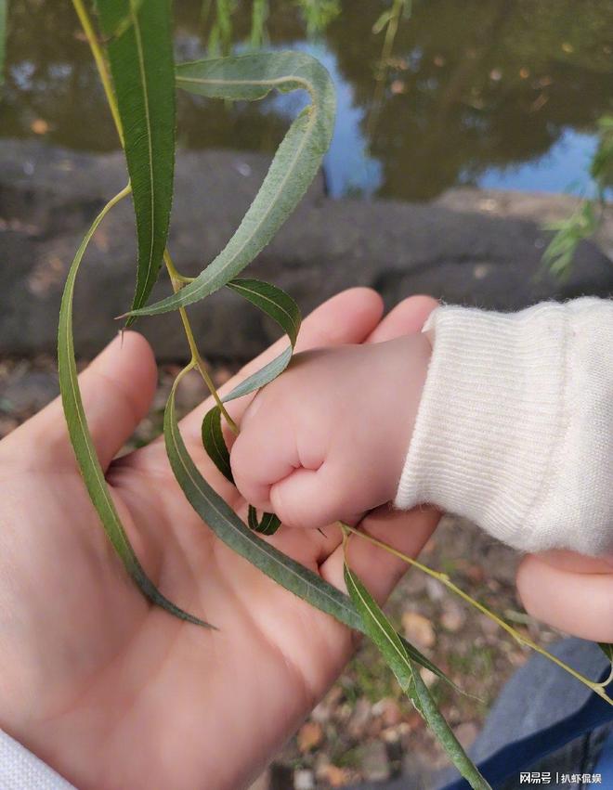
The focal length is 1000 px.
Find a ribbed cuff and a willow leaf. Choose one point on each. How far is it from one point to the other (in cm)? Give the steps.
Ribbed cuff: at (490, 417), depth: about 25.8 cm
Willow leaf: at (87, 443), depth: about 23.9 cm
Gap in the image plane: about 10.0 cm
Depth gap = 25.8 - 23.9 = 1.9 cm
Total distance = sqrt(gap in the image plane^2 + depth gap^2) = sqrt(10.0^2 + 1.9^2) = 10.2 cm
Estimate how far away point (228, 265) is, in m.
0.20
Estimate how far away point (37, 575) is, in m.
0.25
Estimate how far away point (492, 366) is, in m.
0.26
